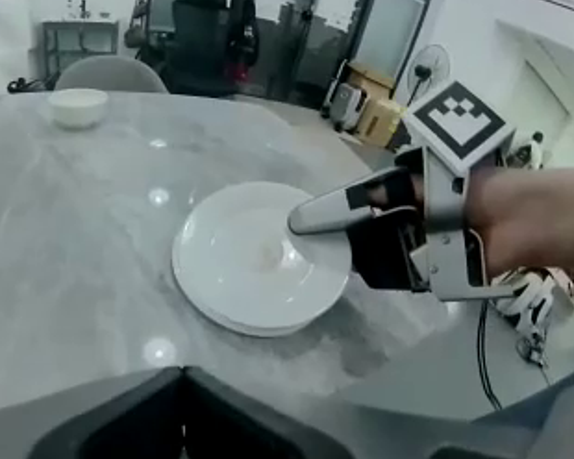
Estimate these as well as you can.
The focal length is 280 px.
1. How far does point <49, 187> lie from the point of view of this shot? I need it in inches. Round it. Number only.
10
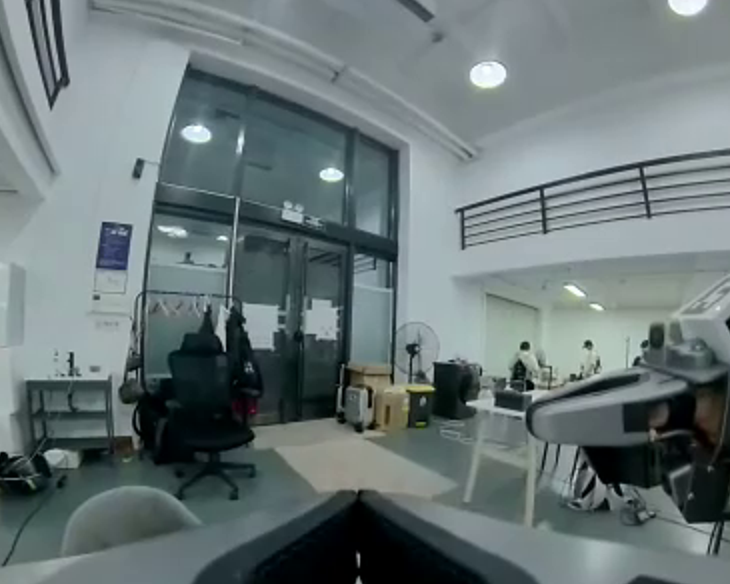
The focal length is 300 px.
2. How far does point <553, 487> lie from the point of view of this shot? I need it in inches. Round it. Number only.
75
